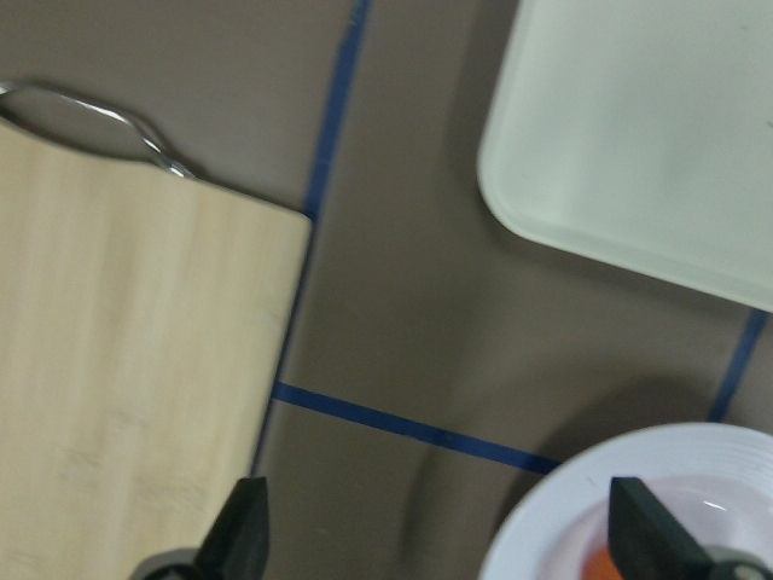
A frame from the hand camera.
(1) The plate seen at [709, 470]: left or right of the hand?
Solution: Right.
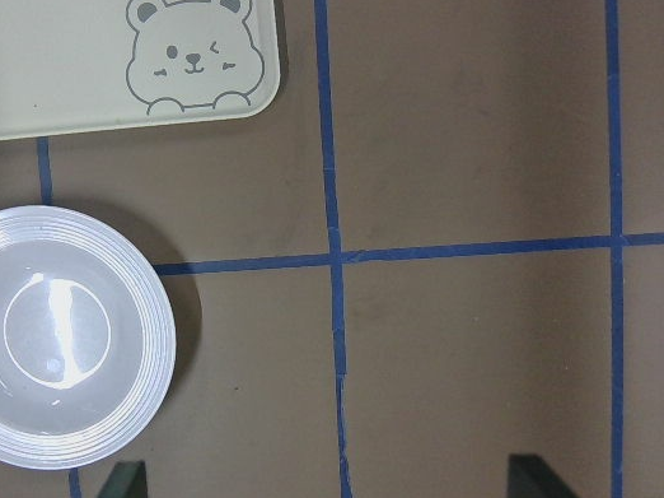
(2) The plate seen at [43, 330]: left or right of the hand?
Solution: Left.
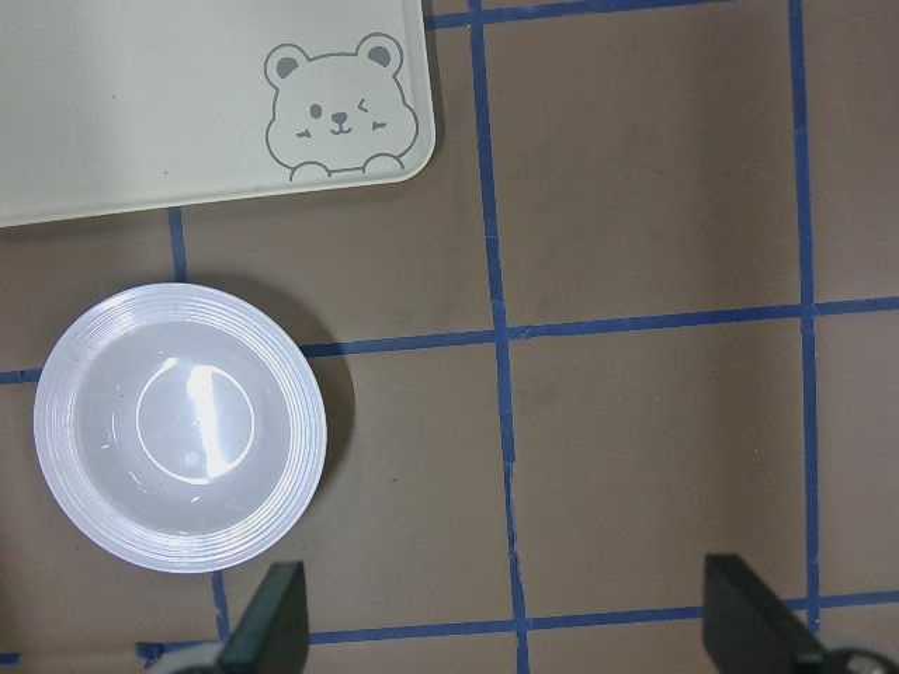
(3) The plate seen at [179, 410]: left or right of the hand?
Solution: Left.
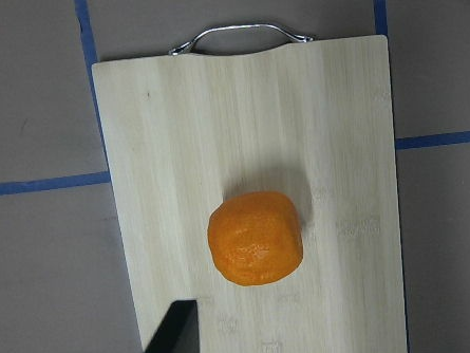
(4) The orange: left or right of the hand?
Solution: Left.
